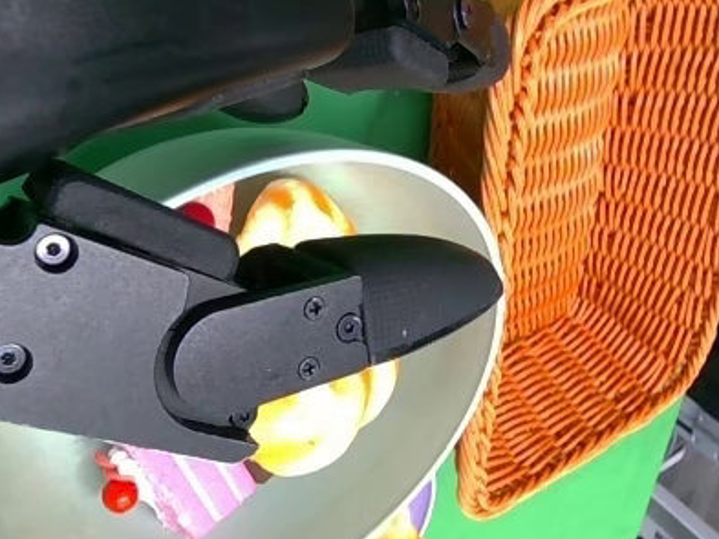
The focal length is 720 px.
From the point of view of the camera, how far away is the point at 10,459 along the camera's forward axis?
0.24 m

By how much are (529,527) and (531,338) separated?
260mm

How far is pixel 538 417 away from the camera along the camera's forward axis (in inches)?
16.60

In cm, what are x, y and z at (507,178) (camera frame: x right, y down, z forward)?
(5.5, -3.4, 26.5)

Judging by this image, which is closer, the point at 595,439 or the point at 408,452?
the point at 408,452

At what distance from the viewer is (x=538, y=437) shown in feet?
1.36

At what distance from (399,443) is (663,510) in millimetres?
1256

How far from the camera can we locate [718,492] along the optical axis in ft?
9.84

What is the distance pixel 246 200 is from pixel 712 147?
0.871 feet

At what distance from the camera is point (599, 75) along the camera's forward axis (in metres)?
0.37

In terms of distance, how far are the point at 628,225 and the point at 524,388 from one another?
0.380ft

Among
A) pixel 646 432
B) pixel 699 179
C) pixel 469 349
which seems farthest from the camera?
pixel 646 432

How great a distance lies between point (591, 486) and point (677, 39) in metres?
0.44

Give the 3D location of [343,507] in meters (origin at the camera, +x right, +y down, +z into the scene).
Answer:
(-0.007, 0.108, 0.331)

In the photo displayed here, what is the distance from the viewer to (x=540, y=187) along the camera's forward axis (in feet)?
1.28

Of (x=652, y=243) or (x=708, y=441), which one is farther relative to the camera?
(x=708, y=441)

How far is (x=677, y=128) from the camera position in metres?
0.38

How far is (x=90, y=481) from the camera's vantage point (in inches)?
11.19

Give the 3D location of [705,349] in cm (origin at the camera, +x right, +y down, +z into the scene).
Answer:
(20.9, 4.9, 42.9)

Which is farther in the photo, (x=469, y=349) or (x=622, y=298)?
(x=622, y=298)

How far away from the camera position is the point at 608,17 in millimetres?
355

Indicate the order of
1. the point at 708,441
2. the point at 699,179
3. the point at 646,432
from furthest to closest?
the point at 708,441 > the point at 646,432 > the point at 699,179

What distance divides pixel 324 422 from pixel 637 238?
24.7cm
